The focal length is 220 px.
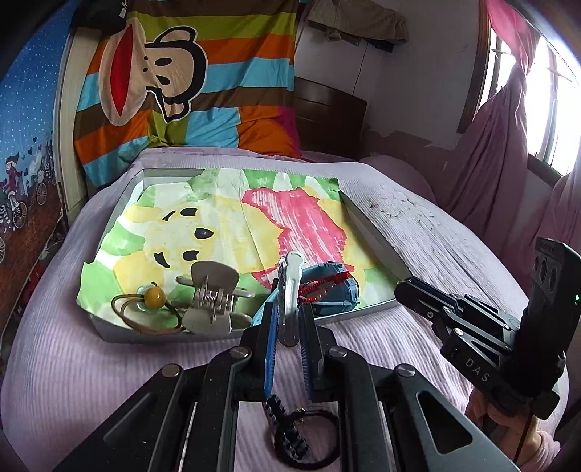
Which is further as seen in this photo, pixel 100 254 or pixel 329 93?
pixel 329 93

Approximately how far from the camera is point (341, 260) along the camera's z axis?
29.3cm

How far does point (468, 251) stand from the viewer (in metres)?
0.350

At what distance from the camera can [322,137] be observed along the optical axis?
58.67 inches

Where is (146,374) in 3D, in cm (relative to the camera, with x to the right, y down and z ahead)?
(-10.0, 8.6, 11.8)

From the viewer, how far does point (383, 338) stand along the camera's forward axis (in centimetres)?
20.3

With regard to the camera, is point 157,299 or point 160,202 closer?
point 157,299

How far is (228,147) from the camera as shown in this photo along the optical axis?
0.977 meters

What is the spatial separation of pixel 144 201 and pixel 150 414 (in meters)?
0.279

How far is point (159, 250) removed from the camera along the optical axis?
0.682 ft

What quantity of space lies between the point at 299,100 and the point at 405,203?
1.281 m

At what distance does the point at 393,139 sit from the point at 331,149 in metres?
0.487

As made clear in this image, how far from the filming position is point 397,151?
1.264 metres

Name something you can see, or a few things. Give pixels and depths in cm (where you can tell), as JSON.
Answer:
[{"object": "yellow bead", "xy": [154, 297], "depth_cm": 14.6}, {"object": "grey tray", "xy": [376, 244], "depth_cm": 32.5}, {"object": "striped monkey-print cushion", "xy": [189, 84], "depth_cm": 90.0}, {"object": "white hair clip", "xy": [290, 291], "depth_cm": 12.4}, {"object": "blue band", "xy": [332, 291]}, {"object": "black braided bracelet", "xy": [301, 439]}]

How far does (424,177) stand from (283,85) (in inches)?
40.29

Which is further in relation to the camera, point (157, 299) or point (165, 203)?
point (165, 203)

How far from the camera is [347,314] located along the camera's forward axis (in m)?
0.193

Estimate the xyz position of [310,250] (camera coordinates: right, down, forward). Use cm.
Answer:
(3.0, -0.3, 28.7)
